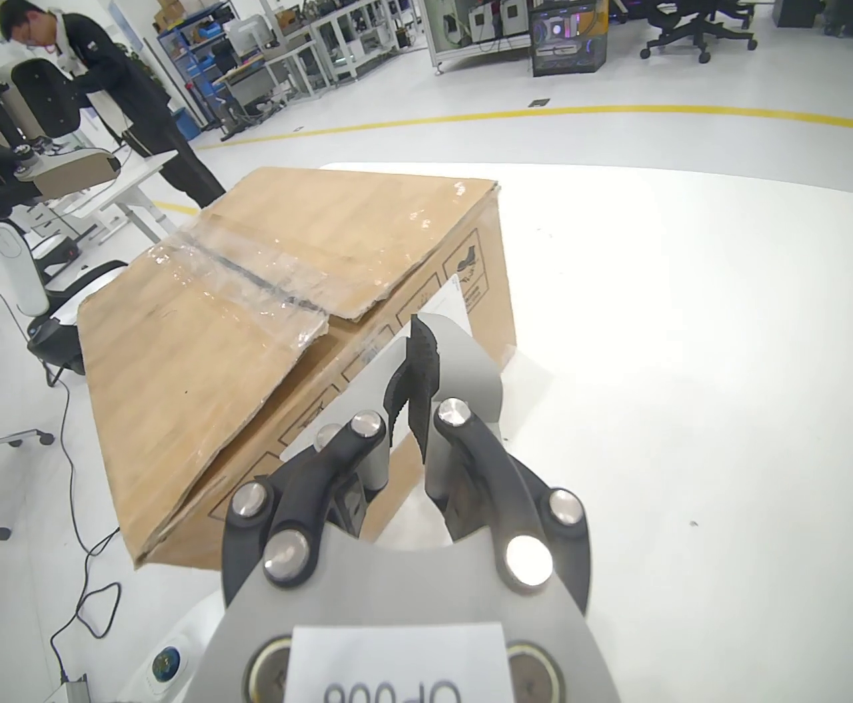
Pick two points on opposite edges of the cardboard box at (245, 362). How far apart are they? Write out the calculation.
True size ≈ 24.4 cm
Opposite edges: (105, 464), (493, 183)
Size in pixels = √((493 − 105)² + (464 − 183)²) = 479 px
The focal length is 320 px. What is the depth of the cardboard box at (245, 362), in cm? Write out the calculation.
Distance = focal length × true size / size in pixels = 320 × 24.4 / 479 = 16.3 cm
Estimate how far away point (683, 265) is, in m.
0.292
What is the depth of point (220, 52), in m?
4.180
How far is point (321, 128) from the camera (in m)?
3.081
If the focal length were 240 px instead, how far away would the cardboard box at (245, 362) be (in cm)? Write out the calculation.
Distance = focal length × true size / size in pixels = 240 × 24.4 / 479 = 12.2 cm
